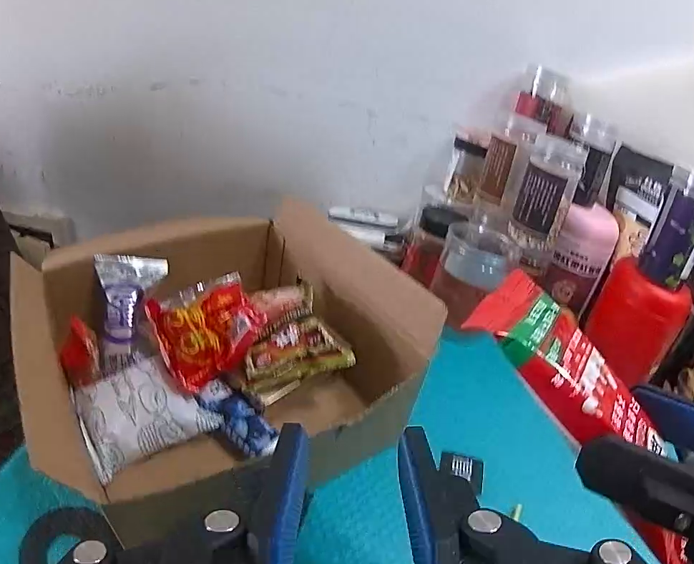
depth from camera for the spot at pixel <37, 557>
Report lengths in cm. 19.0
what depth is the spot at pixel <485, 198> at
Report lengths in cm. 48.3
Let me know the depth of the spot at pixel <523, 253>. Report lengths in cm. 45.4
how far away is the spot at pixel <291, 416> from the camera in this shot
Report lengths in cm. 33.8
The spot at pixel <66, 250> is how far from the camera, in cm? 36.5
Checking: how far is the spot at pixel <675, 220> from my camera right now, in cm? 32.1
